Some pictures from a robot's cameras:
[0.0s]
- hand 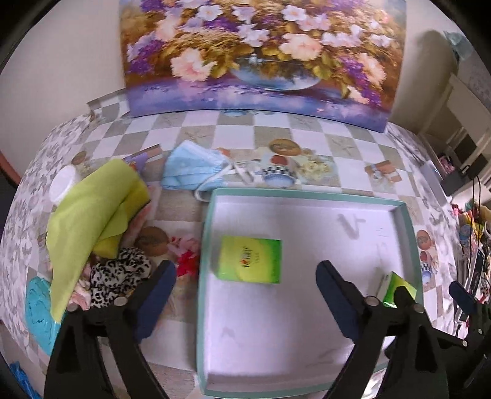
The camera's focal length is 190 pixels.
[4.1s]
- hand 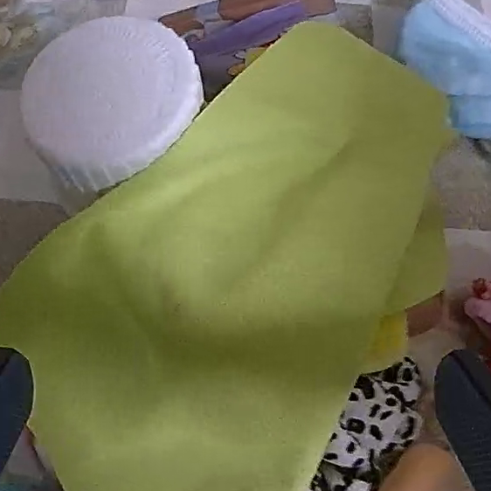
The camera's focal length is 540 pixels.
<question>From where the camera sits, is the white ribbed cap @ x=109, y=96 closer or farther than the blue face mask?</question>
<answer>closer</answer>
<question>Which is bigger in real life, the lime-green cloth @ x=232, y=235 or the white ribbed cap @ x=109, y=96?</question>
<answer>the lime-green cloth</answer>
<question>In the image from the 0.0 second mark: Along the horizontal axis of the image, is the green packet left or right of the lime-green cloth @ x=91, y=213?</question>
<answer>right</answer>
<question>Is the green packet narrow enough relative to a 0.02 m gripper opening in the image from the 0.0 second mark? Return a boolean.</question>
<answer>false</answer>
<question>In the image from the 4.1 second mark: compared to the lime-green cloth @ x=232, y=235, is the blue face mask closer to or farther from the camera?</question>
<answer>farther</answer>
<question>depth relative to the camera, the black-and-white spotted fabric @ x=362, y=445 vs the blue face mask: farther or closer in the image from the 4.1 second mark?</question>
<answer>closer</answer>
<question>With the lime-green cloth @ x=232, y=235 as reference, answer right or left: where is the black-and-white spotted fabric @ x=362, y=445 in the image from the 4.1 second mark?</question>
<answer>right</answer>
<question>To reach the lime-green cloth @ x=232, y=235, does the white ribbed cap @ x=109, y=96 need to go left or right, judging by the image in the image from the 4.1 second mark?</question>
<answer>right</answer>
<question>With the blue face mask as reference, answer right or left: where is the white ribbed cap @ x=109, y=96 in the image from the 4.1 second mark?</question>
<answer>left</answer>
